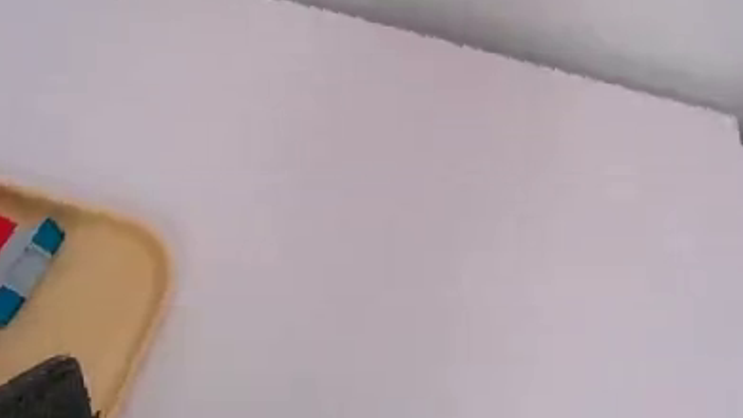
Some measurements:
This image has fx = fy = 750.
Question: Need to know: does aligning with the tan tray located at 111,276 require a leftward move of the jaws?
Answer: yes

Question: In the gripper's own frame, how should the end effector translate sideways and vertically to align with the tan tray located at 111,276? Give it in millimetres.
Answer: left by 154 millimeters; down by 137 millimeters

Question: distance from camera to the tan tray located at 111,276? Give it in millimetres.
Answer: approx. 334 millimeters

